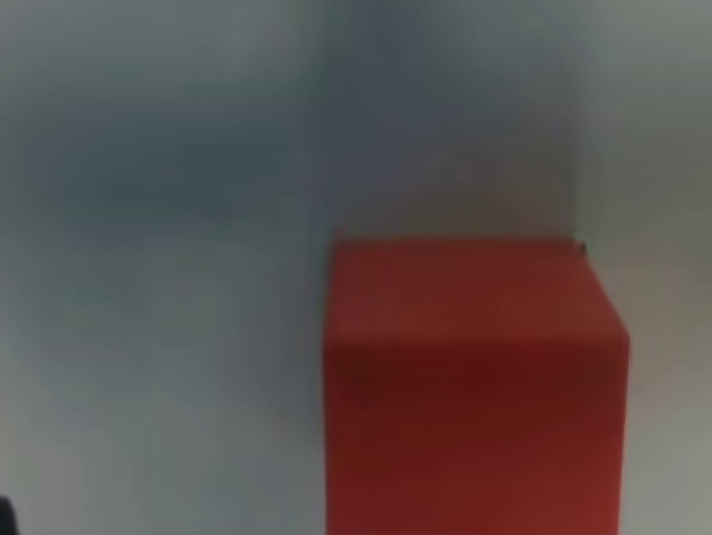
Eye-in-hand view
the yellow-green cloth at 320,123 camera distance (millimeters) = not visible
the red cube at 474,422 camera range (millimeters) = 148
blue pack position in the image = not in view
